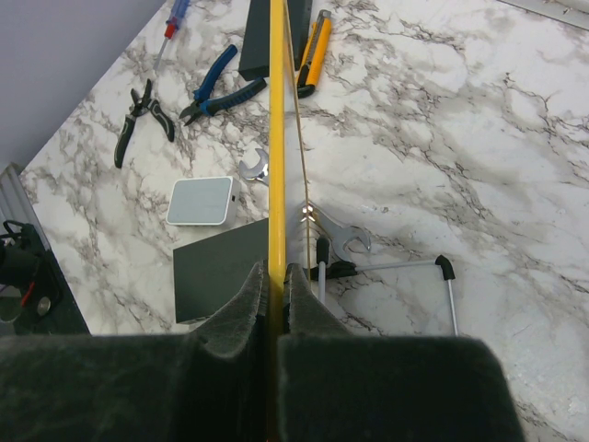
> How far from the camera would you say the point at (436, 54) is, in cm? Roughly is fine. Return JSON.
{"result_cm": 45}
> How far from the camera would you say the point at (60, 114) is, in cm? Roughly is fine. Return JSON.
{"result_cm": 77}
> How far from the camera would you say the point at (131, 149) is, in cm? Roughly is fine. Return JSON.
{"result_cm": 63}
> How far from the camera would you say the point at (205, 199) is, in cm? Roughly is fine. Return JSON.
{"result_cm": 50}
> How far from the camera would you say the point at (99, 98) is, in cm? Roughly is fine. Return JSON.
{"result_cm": 71}
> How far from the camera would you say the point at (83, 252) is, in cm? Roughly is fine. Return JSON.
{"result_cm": 60}
